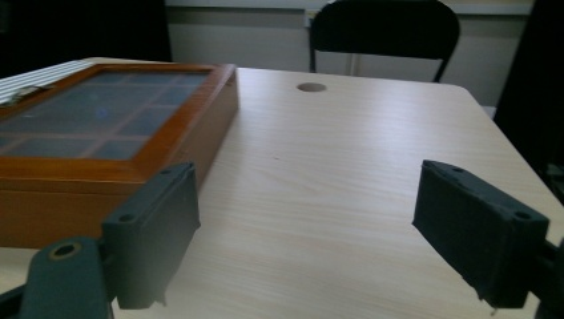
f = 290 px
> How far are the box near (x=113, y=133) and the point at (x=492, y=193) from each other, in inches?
9.5
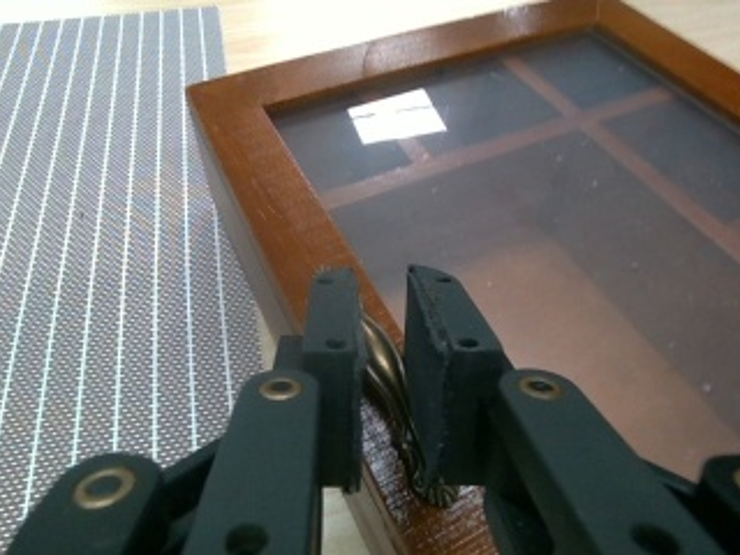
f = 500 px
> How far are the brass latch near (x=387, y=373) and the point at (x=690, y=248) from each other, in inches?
4.5
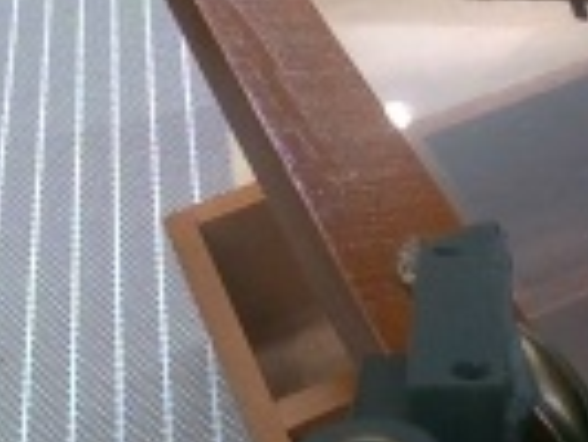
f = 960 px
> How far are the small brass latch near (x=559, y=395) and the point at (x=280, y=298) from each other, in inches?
6.5
